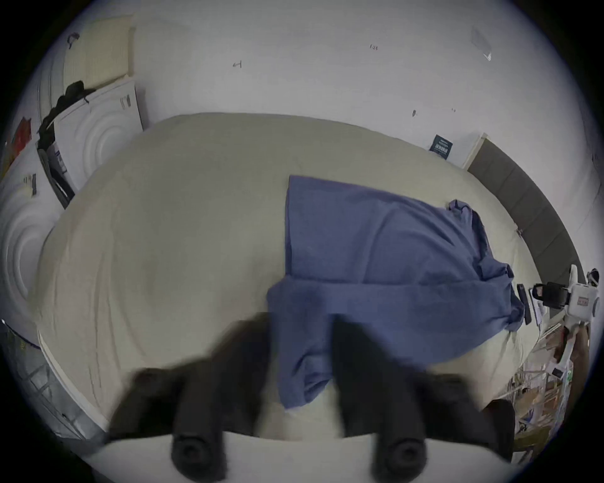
Q1. Verify: the shirt at [392, 248] has smaller depth from the camera than the surface at [326, 131]. Return a boolean.
A1. True

Q2. Give the depth of the surface at [193, 109] relative to the camera. Use cm. Just the number.
A2. 70.4

Q3. What is the direct line distance between the shirt at [392, 248] and the surface at [193, 109], in cm? Just the number.
A3. 117.4

